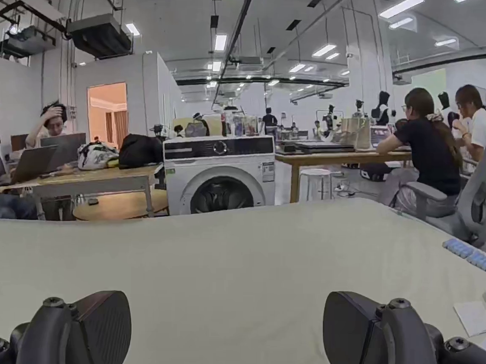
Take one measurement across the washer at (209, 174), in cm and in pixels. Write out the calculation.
Actual size ≈ 57.4 cm
Opposite edges: (165, 177), (274, 170)
Size in the image = √((274 - 165)² + (177 - 170)²) = 109 px
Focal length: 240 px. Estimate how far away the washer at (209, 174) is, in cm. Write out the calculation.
Distance from the camera = focal length · actual size / size in the image = 240 · 57.4 / 109 = 126.4 cm
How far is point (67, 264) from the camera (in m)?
0.541
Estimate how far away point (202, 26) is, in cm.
716.8
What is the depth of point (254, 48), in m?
7.828
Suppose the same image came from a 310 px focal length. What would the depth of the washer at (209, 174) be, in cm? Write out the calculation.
Distance from the camera = focal length · actual size / size in the image = 310 · 57.4 / 109 = 163.2 cm
